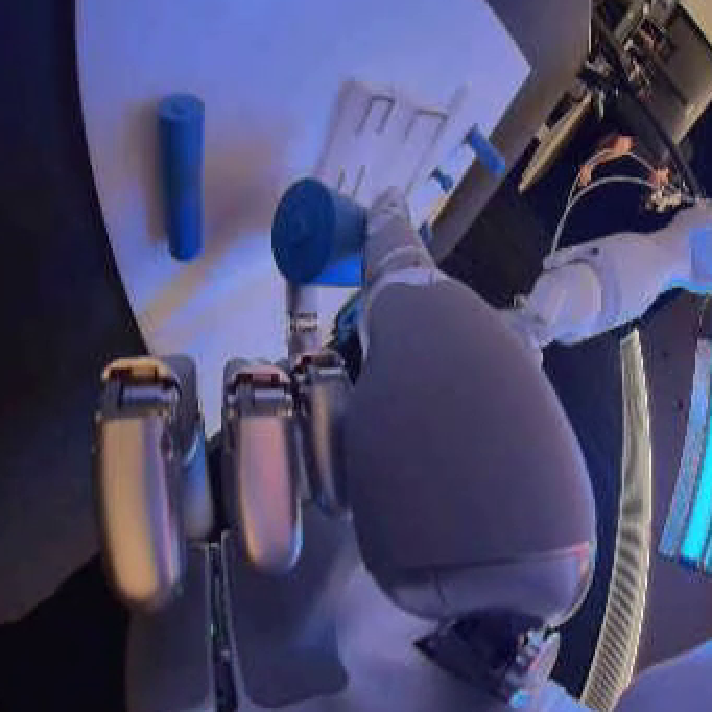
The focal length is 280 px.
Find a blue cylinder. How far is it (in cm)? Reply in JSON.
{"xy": [178, 117], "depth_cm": 6.0}
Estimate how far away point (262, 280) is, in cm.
17.8
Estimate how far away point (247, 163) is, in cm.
10.8
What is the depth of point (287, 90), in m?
0.096
